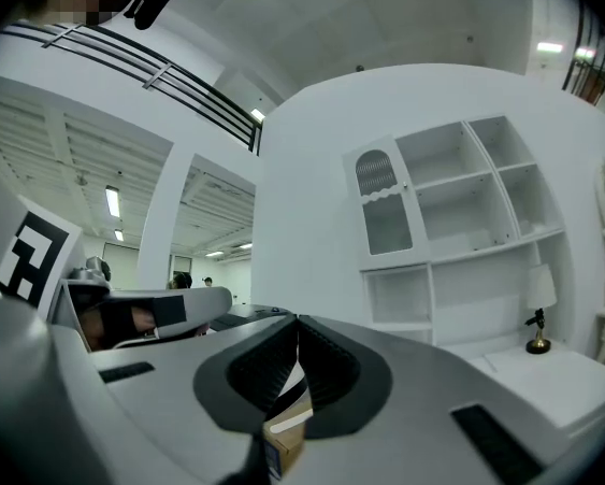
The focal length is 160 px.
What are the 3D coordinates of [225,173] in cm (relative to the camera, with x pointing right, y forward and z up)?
(-86.2, 162.0, 77.0)

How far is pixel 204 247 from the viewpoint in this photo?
5.334 metres

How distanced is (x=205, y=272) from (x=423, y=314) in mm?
7706

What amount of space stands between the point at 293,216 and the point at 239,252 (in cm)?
471.8

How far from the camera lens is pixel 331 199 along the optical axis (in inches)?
45.63

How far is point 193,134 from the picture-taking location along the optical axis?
123.7 cm

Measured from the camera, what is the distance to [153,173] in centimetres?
166.1

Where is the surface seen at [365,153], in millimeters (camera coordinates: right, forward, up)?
(339, 767, 471)

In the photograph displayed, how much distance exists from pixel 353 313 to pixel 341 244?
0.433m

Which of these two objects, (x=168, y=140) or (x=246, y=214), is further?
(x=246, y=214)

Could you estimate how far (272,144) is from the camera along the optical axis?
1.874 meters

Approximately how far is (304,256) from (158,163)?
2201 millimetres

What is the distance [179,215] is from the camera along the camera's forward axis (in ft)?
9.198

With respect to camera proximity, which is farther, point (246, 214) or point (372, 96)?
point (246, 214)

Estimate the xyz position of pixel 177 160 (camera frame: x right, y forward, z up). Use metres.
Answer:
(-1.083, 1.103, 0.712)

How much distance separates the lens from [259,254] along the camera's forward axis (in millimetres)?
1538

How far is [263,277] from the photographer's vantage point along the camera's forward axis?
143.2 cm

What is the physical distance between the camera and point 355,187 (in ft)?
2.534

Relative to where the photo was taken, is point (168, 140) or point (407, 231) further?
point (168, 140)

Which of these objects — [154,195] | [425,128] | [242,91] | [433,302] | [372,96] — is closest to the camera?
[433,302]

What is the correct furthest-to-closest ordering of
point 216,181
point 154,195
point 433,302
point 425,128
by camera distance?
1. point 216,181
2. point 154,195
3. point 425,128
4. point 433,302

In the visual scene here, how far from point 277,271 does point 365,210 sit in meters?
0.888

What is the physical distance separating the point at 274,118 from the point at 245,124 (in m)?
0.511
